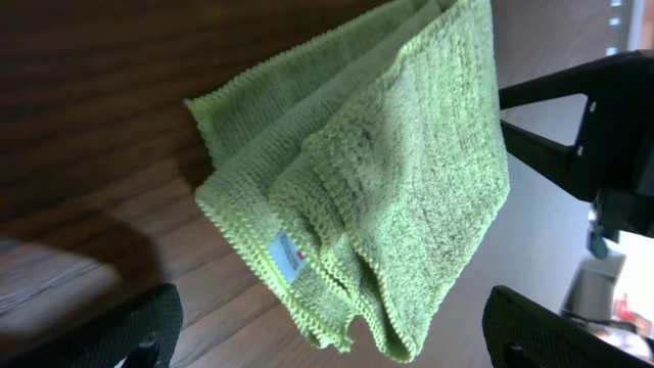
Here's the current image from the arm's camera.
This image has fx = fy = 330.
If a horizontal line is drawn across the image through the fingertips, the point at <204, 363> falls below it.
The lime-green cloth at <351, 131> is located 2.0 in from the end effector's fingertips.
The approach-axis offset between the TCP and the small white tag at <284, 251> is 0.6 in.
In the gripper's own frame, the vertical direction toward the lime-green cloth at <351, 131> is up.
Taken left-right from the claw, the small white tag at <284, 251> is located 0.5 in left.
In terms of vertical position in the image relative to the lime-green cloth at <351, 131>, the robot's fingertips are further down.
